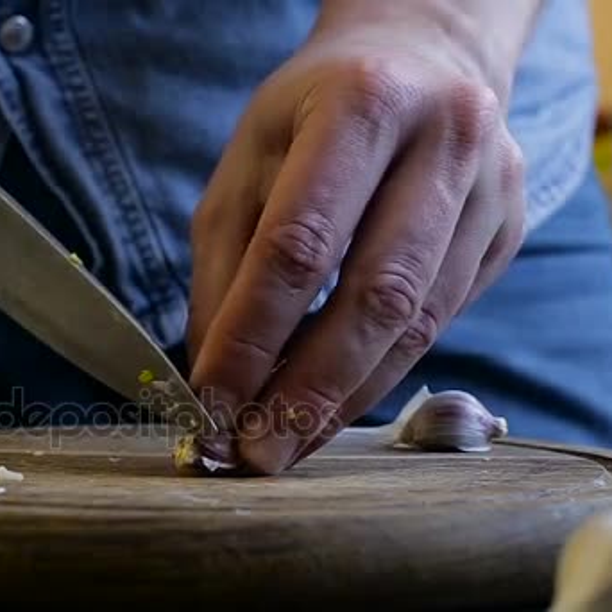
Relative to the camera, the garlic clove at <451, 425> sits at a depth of 69.2 centimetres.
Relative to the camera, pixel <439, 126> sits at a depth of 65.2 centimetres.
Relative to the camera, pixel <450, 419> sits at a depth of 69.3 centimetres.
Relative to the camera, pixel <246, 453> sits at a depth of 64.3 centimetres.
